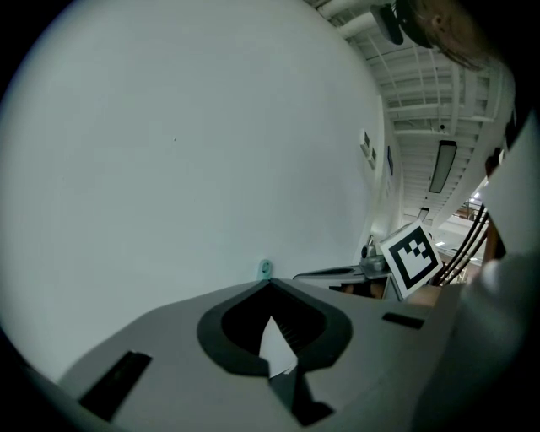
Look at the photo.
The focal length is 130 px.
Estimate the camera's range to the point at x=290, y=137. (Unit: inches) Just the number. 8.8
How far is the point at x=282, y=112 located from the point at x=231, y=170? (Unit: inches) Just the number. 6.0
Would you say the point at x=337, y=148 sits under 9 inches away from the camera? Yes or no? No
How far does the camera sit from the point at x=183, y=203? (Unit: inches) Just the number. 5.9
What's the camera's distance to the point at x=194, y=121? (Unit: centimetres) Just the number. 13.3
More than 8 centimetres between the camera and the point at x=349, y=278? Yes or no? Yes
